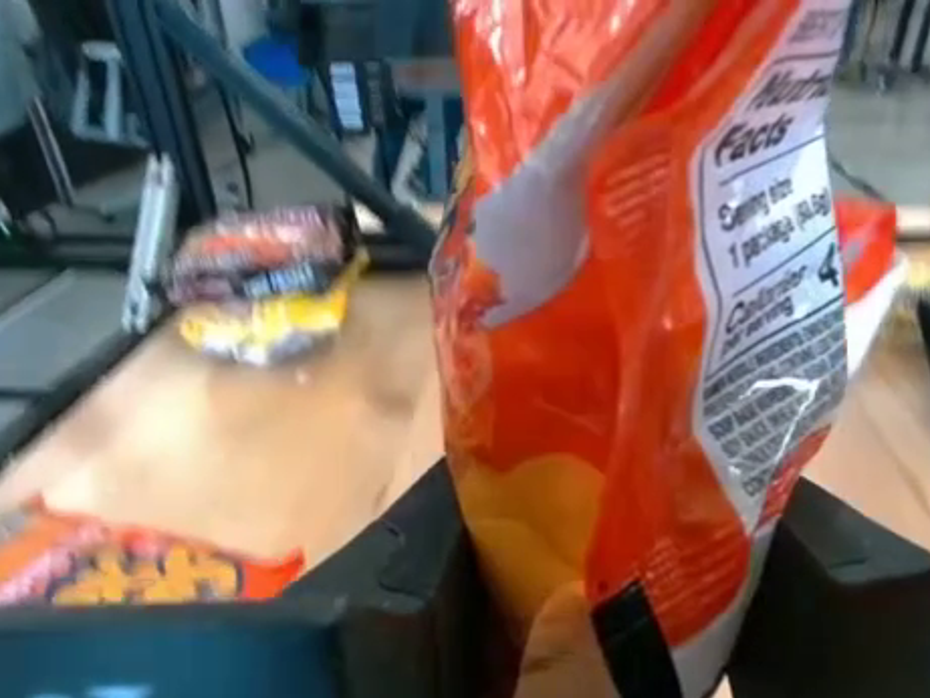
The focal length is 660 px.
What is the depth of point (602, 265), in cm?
6.3
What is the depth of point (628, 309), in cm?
6.3
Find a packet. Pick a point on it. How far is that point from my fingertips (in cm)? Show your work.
Where the fingertips would meet: pixel (570, 471), depth ≈ 10.9 cm
Packet: pixel (640, 273), depth ≈ 6.2 cm
Ahead = object depth − fingertip depth = 6.2 − 10.9 = -4.7 cm
Right of the fingertips ≈ 0.2 cm
Down from the fingertips ≈ -2.7 cm
Total distance = √(ahead² + right² + down²) = √((-4.7)² + 0.2² + (-2.7)²) = 5.4 cm
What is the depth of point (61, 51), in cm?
250.4
